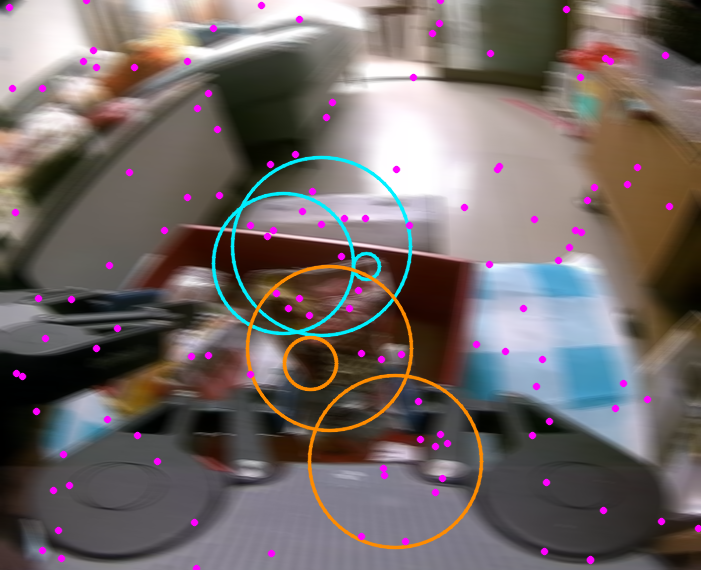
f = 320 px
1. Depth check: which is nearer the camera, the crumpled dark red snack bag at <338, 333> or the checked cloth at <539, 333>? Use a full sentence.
In the depth comparison of the crumpled dark red snack bag at <338, 333> and the checked cloth at <539, 333>, the closer one is the crumpled dark red snack bag.
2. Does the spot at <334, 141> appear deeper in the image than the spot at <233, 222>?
yes
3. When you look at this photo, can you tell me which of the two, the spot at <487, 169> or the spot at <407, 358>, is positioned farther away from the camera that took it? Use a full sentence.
For the spot at <487, 169> versus the spot at <407, 358>, the deeper object is the spot at <487, 169>.
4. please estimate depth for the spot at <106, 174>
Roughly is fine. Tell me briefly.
The spot at <106, 174> is at a depth of 41 cm.
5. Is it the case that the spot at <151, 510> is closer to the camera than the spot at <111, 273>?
yes
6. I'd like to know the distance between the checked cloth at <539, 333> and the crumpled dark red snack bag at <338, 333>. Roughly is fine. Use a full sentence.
A string stretched from the checked cloth at <539, 333> to the crumpled dark red snack bag at <338, 333> would measure 20 cm.
